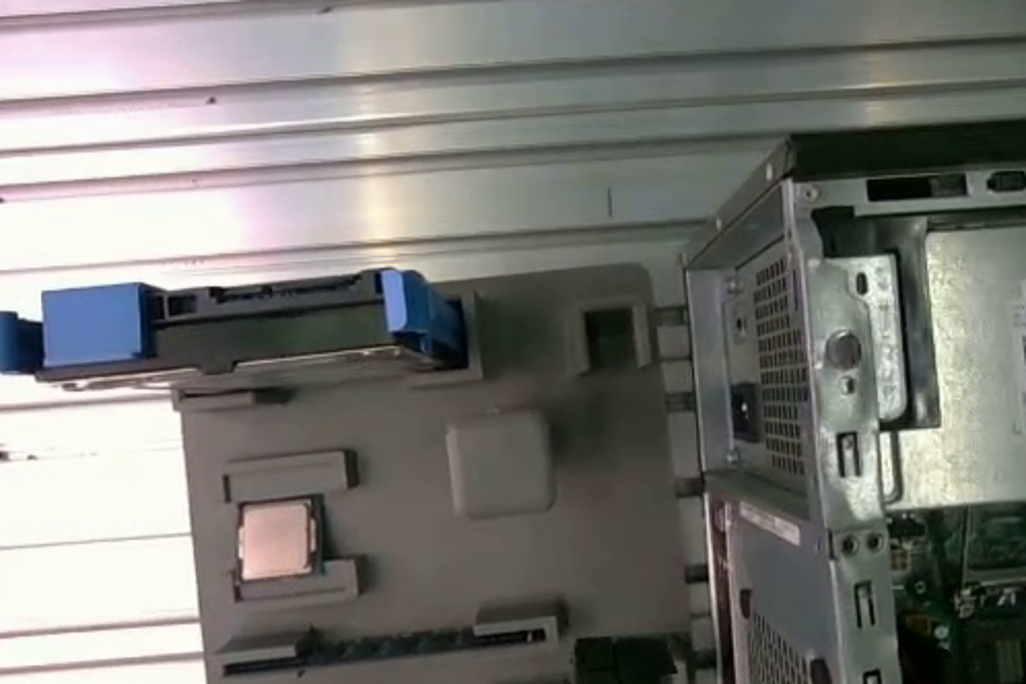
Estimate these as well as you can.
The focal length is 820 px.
- Give your best guess for how wide the square metal processor chip at (x=277, y=528) is. Use cm.
- 3.4 centimetres.
- the depth at the square metal processor chip at (x=277, y=528)? Use cm.
- 35.7 centimetres.
